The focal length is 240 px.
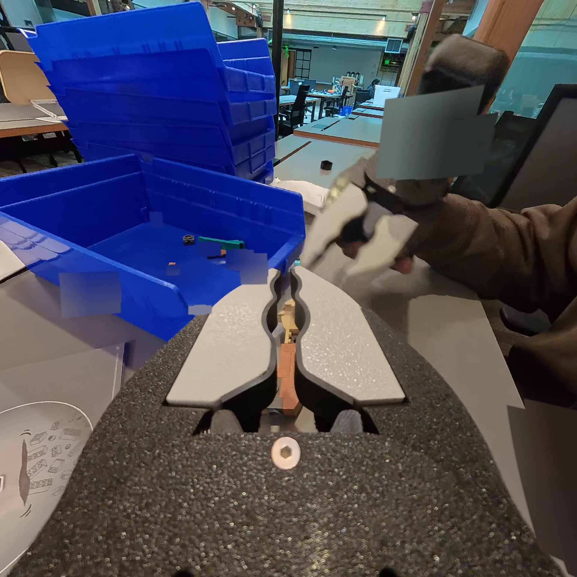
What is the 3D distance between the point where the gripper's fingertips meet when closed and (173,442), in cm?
10.3

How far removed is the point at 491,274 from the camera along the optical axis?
0.34m

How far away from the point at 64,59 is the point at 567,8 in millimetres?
5642

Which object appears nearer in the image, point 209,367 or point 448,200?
point 209,367

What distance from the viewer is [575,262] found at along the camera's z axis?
1.019 ft

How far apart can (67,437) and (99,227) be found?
0.29 meters

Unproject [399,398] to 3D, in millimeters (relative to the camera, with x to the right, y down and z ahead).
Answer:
(29, 29, 64)

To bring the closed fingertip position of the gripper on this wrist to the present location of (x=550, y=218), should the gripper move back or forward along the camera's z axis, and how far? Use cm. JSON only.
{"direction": "forward", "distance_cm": 18.8}

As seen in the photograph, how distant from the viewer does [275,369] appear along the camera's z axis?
0.246 ft

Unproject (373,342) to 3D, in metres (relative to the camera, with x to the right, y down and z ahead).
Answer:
(0.028, 0.018, 0.080)

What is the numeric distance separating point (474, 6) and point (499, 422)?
734.0cm

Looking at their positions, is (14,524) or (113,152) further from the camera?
(113,152)

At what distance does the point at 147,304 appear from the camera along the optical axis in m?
0.19

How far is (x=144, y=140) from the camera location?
375mm

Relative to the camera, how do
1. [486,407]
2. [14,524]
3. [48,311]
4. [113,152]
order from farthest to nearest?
1. [113,152]
2. [48,311]
3. [486,407]
4. [14,524]

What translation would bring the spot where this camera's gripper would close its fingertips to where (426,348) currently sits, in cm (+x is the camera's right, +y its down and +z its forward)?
(15.3, 7.5, 12.2)

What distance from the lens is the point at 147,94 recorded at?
0.33 m

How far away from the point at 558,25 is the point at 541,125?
15.594 feet

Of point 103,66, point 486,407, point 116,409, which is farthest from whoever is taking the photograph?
point 103,66

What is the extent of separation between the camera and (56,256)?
0.21 metres

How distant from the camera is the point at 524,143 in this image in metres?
0.65

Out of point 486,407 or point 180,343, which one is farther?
point 486,407

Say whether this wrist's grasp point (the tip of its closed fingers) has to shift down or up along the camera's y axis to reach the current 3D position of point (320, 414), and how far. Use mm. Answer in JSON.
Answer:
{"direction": "down", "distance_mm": 48}

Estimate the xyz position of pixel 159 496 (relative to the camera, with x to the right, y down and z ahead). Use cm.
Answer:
(-2.3, 3.8, 4.4)

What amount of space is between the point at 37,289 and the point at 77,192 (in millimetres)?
132

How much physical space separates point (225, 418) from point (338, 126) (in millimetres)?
2421

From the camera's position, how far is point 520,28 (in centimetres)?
105.7
